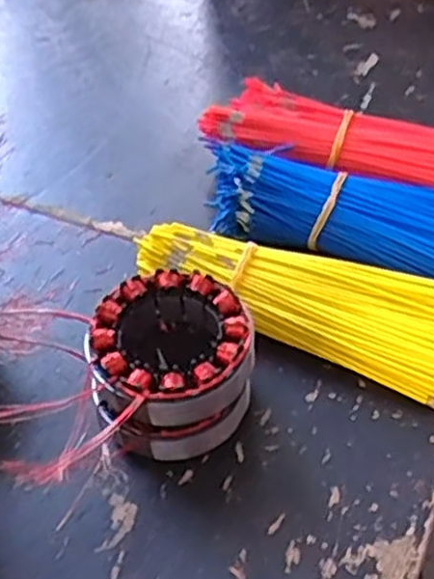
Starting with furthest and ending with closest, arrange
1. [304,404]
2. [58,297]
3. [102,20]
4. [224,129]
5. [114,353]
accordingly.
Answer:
[102,20] > [224,129] > [58,297] > [304,404] > [114,353]

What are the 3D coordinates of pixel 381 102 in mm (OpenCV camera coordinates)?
(145, -162, 663)

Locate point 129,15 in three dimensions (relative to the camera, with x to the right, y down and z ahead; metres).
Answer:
(-0.081, -0.265, 0.787)

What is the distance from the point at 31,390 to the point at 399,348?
0.232 m

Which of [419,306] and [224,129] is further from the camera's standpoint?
[224,129]

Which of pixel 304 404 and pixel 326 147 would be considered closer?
pixel 304 404

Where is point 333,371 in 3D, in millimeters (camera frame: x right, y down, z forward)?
(74, 52, 465)

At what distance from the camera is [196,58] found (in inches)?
28.74

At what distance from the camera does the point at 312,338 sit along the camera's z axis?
46.0 cm

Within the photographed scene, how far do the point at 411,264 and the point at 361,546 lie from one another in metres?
0.199

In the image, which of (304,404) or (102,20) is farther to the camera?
(102,20)

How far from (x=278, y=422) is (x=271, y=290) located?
8.4 cm

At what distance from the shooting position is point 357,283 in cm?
47.8

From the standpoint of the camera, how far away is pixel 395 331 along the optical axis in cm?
45.3

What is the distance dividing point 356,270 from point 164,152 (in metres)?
0.215

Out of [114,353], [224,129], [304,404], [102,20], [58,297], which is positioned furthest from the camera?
[102,20]

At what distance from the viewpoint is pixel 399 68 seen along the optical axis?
70.0 centimetres

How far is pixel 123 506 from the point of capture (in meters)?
0.417

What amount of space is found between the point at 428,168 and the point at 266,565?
310 millimetres

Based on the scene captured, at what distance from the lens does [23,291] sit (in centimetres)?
53.2

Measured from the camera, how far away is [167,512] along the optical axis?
1.350ft

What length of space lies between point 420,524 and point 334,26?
53.0 cm

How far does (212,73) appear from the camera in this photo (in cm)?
70.9
